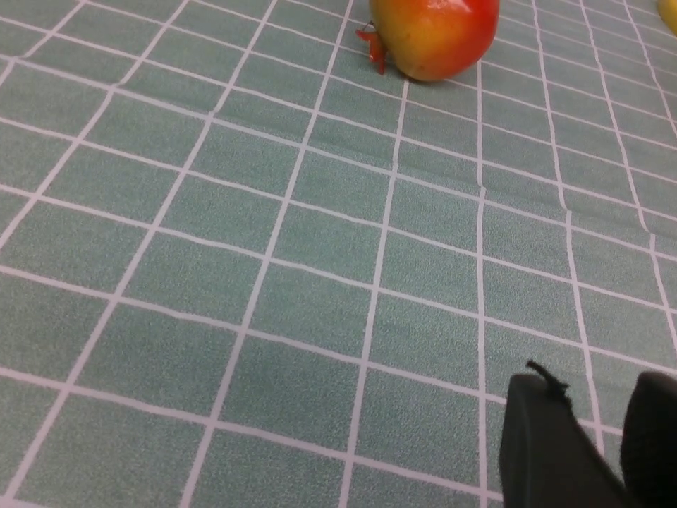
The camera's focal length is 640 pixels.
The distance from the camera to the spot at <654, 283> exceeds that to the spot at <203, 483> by 12 cm.
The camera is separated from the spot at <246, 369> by 23 cm.
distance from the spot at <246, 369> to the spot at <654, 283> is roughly 21 cm
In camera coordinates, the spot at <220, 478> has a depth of 20 cm.
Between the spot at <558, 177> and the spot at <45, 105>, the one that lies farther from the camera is the spot at <558, 177>.
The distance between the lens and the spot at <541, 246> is 31 cm.
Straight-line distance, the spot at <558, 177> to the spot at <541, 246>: 7 cm.
